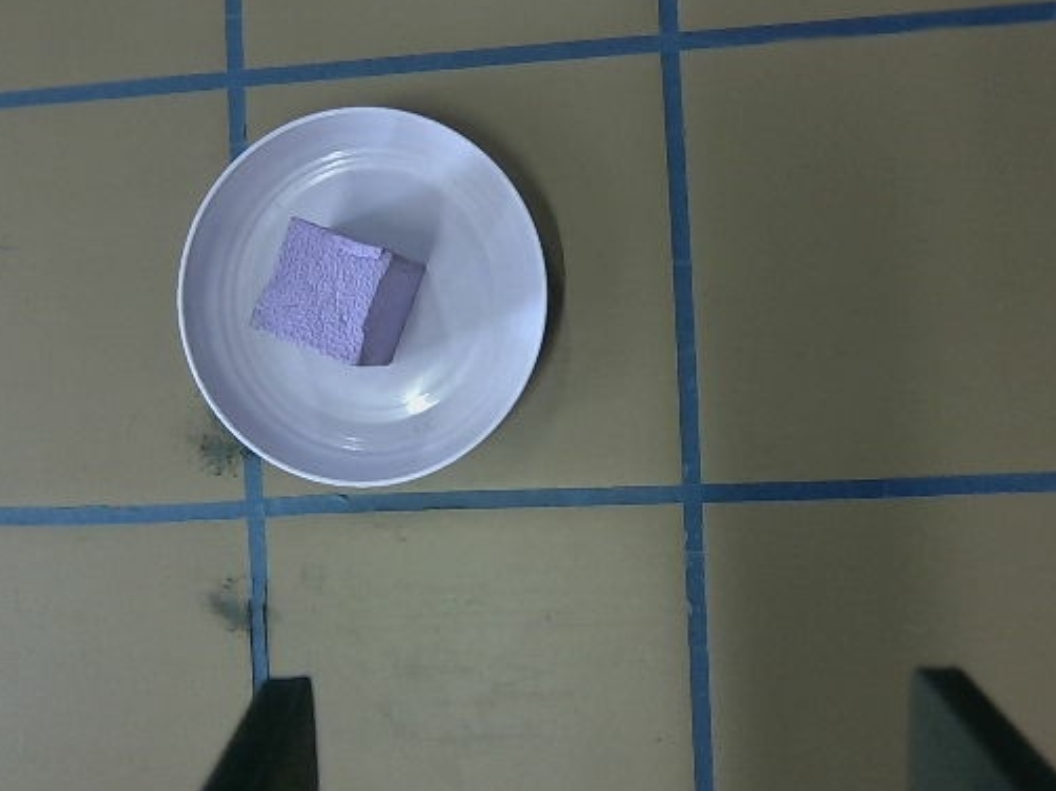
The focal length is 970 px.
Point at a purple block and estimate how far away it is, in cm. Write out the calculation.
Position in the image: (339, 295)
Endpoints: (275, 271), (405, 320)
Apparent size = sqrt((405 - 275)**2 + (320 - 271)**2) = 139 px
Physical size ~ 7.2 cm
Distance = focal length * physical size / apparent size = 970 * 7.2 / 139 = 50.2 cm
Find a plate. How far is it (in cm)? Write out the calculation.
Position in the image: (386, 175)
Endpoints: (362, 108), (362, 484)
Apparent size = 484 - 108 = 376 px
Physical size ~ 19.8 cm
Distance = focal length * physical size / apparent size = 970 * 19.8 / 376 = 51.1 cm
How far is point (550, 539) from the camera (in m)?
0.52
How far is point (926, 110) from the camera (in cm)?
49.7
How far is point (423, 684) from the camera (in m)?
0.53
